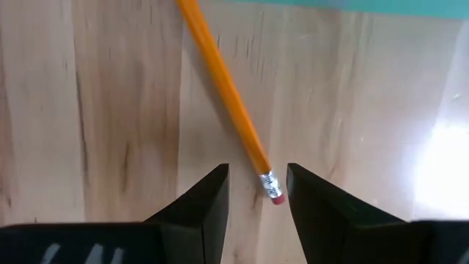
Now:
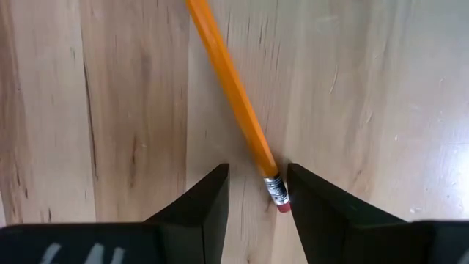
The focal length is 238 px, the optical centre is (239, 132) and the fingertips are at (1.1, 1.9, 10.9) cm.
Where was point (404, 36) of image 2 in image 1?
[366, 54]
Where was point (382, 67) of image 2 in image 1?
[350, 79]
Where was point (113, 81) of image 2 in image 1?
[106, 88]
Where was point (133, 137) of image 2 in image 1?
[125, 143]
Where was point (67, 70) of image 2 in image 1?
[58, 77]
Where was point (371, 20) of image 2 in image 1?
[340, 39]
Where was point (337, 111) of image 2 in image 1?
[313, 115]
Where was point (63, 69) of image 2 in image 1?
[54, 76]
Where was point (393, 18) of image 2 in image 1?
[357, 39]
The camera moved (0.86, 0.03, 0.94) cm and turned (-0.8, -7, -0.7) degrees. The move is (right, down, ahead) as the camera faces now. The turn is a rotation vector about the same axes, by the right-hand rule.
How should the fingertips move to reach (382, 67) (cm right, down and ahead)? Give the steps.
Same point in image 1: (350, 79)
Lens distortion: small
Corrected for the turn = (350, 79) rotated by (0.8, 7, 0.7) degrees = (389, 73)
Disparity in x = 389 - 382 = 7 px, too small to triangulate
Depth ≈ 10.2 cm
Right of the camera = (x - centre x) * depth / focal length = (382 - 239) * 10.2 / 238 = 6.1 cm
Down from the camera = (y - centre y) * depth / focal length = (67 - 132) * 10.2 / 238 = -2.8 cm
Offset = (right, down, depth) - fingertips = (6.1, -2.8, 10.2) - (1.1, 1.9, 10.9) = (5.0, -4.7, -0.7) cm
Between the fingers? no
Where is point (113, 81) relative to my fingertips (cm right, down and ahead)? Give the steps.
Same point in image 1: (106, 88)
Lens distortion: small
Corrected for the turn = (106, 88) rotated by (0.8, 7, 0.7) degrees = (142, 86)
Disparity in x = 142 - 113 = 29 px
Pixels from centre = 142 - 239 = -97 px
Depth = (focal length * move right - pixels from centre * move ahead) / disparity = (238 * 0.86 - (-97) * 0.94) / 29 = (204.68 - (-91.18)) / 29 = 295.86 / 29 = 10.2 cm
Right of the camera = (x - centre x) * depth / focal length = (113 - 239) * 10.2 / 238 = -5.4 cm
Down from the camera = (y - centre y) * depth / focal length = (81 - 132) * 10.2 / 238 = -2.2 cm
Offset = (right, down, depth) - fingertips = (-5.4, -2.2, 10.2) - (1.1, 1.9, 10.9) = (-6.5, -4.1, -0.7) cm
Between the fingers? no
